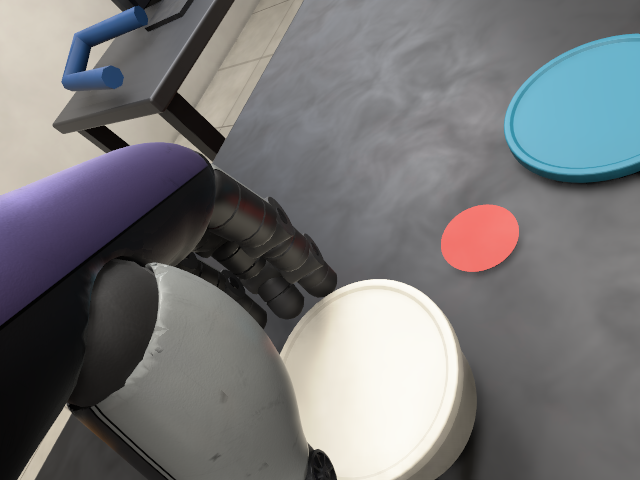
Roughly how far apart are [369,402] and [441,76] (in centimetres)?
32.9

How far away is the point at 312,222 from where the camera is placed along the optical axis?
18.21 inches

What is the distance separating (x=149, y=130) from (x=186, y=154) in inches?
106.64

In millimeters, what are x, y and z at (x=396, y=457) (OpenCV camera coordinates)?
(39, 110, 247)

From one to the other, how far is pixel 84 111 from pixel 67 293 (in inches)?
62.78

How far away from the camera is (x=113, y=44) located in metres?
1.745

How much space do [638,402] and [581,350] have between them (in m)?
0.037

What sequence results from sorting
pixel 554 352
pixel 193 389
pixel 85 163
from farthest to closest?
1. pixel 554 352
2. pixel 85 163
3. pixel 193 389

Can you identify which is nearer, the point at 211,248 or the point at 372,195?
the point at 211,248

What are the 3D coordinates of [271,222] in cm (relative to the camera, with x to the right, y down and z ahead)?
(-2.7, -1.0, 27.0)

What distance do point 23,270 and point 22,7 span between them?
8.774 feet

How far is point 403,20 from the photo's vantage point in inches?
21.96

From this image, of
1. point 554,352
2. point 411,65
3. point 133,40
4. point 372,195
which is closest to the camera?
point 554,352

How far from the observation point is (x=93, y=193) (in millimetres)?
135

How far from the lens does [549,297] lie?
0.300m

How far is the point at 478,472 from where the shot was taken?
0.890 feet

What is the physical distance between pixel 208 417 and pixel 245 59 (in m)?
2.971

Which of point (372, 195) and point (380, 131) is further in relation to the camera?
point (380, 131)

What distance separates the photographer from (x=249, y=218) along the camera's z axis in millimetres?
250

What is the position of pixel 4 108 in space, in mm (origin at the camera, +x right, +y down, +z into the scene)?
(-1404, -585, 2167)

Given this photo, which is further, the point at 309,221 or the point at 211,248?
the point at 309,221

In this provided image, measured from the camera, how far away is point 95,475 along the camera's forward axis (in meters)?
0.448

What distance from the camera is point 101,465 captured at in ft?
1.479
